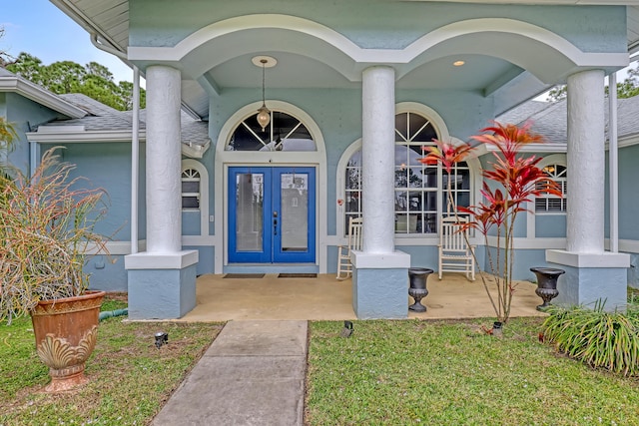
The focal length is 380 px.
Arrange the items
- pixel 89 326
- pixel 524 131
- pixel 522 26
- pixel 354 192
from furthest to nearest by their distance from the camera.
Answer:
1. pixel 354 192
2. pixel 522 26
3. pixel 524 131
4. pixel 89 326

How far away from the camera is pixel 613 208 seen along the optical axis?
16.1 ft

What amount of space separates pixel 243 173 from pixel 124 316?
3.64m

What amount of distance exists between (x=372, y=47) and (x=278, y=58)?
2121 mm

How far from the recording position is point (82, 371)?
2.79 metres

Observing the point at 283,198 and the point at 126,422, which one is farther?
the point at 283,198

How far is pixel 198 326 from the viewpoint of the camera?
4062mm

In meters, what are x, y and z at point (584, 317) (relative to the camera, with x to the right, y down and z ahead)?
(2.38, 0.94, 3.42)

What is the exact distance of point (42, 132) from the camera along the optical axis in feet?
18.4

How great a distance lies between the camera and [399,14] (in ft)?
14.2

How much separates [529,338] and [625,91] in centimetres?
2342

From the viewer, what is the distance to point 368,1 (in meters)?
4.28

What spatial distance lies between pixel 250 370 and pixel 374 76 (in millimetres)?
3364

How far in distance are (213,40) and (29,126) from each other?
349 cm

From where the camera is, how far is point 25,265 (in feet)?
8.16

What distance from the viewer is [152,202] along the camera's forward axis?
4371 mm

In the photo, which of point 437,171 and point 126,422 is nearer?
point 126,422

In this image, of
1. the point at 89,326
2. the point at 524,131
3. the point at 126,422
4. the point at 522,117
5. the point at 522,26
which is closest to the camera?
the point at 126,422

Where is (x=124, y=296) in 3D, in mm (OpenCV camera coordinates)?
(-2891, 1242, 5645)

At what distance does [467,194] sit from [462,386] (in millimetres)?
5368

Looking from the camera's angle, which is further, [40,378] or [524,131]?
[524,131]

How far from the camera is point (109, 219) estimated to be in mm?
6051

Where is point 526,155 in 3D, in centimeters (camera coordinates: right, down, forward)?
(364, -102, 670)
